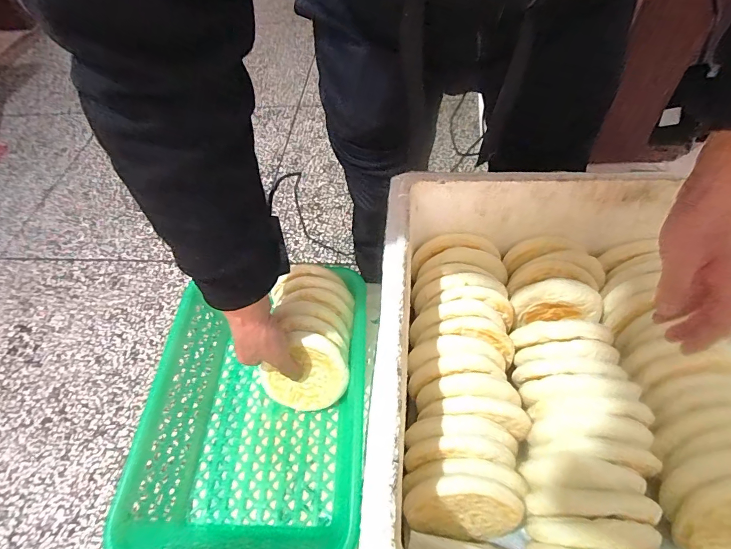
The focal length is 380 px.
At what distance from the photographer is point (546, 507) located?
35.9 cm

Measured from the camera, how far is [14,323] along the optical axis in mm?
1122

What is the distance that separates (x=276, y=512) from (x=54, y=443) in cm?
78.4

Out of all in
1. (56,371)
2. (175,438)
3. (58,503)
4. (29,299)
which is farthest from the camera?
(29,299)

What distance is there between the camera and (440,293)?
0.484 meters

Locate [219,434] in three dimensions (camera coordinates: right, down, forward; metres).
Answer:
(-0.204, 0.223, 0.534)

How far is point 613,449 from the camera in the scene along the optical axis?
1.205ft

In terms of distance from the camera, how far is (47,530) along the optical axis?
2.697ft

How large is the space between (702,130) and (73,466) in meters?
1.253

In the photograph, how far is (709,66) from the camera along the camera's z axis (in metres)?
0.319

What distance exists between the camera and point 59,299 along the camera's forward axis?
1.161m

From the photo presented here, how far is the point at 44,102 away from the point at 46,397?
1.565 metres

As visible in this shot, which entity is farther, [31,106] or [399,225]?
[31,106]

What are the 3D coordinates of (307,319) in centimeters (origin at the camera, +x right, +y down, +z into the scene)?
(-7.7, 5.9, 50.9)

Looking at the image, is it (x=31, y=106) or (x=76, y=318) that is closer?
(x=76, y=318)

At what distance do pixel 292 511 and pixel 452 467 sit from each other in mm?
234

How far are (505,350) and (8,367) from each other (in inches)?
50.87

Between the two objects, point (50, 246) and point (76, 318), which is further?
point (50, 246)

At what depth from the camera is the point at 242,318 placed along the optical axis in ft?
1.342

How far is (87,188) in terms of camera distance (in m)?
1.448

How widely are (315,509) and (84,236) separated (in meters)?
1.259

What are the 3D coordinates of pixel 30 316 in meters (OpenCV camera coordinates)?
(-0.991, 0.124, 1.132)

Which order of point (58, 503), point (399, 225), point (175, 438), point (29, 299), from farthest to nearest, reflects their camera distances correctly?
point (29, 299), point (58, 503), point (175, 438), point (399, 225)
